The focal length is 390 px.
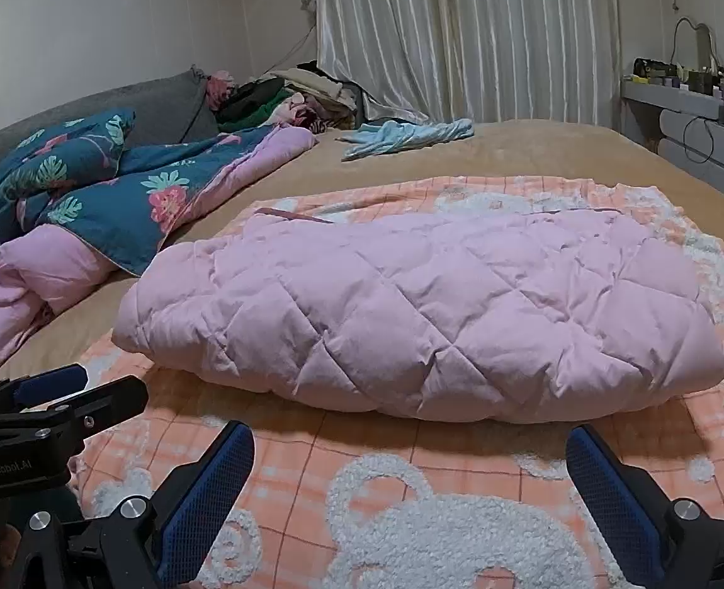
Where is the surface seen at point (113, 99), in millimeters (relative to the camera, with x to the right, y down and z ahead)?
(-1299, -997, 1483)

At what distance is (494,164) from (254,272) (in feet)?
2.670

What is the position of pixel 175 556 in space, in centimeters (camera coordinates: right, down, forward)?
(-4.4, 5.6, 6.4)

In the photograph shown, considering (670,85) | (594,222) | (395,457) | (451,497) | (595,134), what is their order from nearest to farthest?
(451,497)
(395,457)
(594,222)
(595,134)
(670,85)

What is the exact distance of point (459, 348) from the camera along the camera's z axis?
0.830ft

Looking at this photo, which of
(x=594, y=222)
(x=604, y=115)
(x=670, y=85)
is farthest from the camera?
(x=604, y=115)

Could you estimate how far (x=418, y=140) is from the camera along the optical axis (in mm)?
1252

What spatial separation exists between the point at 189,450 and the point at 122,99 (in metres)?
2.014

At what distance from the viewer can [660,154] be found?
1701 millimetres

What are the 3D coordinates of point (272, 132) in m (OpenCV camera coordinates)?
(-0.406, -0.707, 1.563)

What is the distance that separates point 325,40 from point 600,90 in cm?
208.2

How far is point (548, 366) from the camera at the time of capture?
0.742ft

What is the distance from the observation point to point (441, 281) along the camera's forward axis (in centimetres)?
29.2

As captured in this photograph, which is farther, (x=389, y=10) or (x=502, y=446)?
(x=389, y=10)

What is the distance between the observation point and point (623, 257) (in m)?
0.290

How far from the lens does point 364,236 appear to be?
376mm

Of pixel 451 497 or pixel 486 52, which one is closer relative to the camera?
pixel 451 497

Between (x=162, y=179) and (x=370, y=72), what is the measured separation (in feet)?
7.292

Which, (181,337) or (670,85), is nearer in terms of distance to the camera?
(181,337)

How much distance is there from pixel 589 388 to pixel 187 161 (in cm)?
119.0

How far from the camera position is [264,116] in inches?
80.27

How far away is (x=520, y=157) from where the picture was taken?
1003mm

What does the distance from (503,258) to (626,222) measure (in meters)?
0.198
